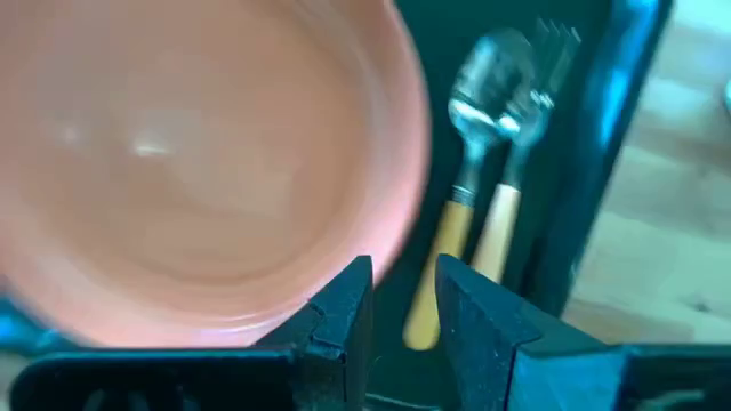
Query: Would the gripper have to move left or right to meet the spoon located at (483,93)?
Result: Looks like right.
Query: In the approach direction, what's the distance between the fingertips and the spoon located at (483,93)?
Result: It's 5.2 in.
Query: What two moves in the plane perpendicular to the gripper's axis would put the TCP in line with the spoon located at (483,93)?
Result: Move the gripper 2.2 in right and 1.7 in up.
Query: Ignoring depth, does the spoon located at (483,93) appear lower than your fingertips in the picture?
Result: No.
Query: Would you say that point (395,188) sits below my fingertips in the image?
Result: No.
